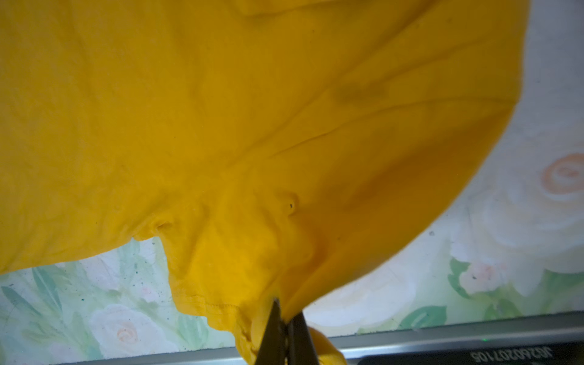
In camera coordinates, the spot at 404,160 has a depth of 113 mm.
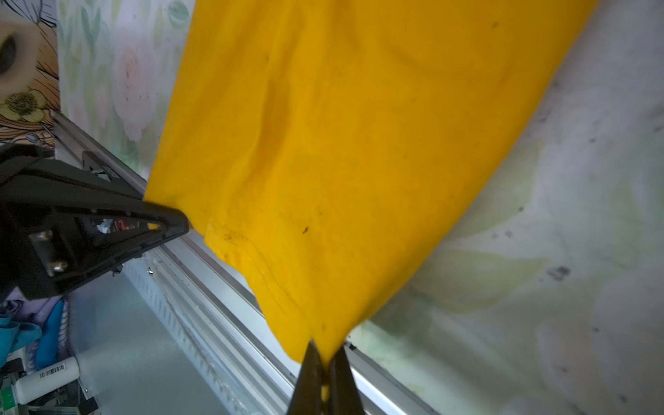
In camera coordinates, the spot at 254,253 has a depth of 142 mm.
